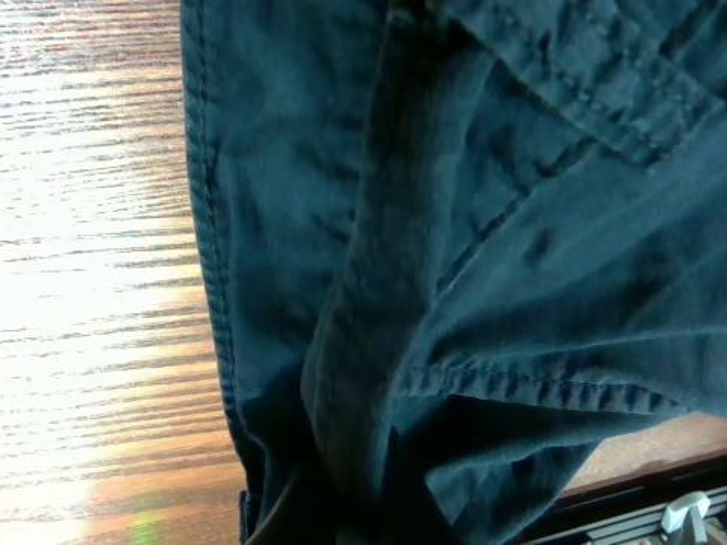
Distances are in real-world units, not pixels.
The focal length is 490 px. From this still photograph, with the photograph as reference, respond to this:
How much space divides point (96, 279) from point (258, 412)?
0.195ft

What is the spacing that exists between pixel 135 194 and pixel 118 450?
0.106 m

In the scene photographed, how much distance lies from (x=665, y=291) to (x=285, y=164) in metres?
0.154

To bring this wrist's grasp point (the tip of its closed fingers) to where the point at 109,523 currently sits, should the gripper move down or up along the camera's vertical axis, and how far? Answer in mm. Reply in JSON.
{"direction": "down", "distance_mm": 71}

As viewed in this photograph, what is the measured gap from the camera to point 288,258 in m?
0.135

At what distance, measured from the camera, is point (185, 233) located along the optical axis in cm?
13.0

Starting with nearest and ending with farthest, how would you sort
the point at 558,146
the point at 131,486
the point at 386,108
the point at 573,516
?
the point at 386,108 < the point at 558,146 < the point at 131,486 < the point at 573,516

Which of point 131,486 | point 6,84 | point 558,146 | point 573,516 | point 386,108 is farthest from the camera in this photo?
point 573,516

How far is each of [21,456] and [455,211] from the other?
16.6cm

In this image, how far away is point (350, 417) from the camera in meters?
0.098

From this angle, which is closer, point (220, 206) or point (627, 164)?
point (220, 206)

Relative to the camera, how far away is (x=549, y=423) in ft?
0.676

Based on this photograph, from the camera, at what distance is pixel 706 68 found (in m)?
0.143

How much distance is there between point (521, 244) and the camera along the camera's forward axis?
0.157 metres

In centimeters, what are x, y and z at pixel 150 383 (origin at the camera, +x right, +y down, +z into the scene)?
(-6.9, 3.6, 15.9)

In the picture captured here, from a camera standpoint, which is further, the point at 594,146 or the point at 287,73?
the point at 594,146

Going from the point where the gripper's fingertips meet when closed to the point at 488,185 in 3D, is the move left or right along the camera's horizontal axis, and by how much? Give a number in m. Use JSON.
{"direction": "right", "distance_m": 0.037}

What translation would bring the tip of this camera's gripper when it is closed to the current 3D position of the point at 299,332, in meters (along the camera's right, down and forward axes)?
(-0.017, -0.017, 0.047)

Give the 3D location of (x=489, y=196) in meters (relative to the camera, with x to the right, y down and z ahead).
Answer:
(0.037, -0.022, 0.144)

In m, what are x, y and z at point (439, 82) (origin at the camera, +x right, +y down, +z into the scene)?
(0.019, -0.047, 0.121)

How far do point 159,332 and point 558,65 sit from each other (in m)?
0.136

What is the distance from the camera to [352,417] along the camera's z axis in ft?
0.321

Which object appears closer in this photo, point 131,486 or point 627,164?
point 627,164

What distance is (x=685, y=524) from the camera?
333 millimetres

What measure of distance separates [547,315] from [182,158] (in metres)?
0.131

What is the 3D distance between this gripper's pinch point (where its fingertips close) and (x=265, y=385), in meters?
0.059

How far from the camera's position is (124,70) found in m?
0.102
